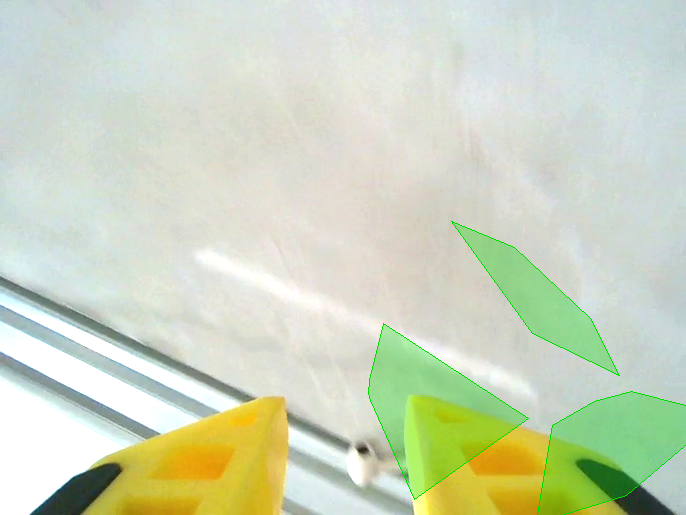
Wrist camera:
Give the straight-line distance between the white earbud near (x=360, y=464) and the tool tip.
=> 12.5 cm
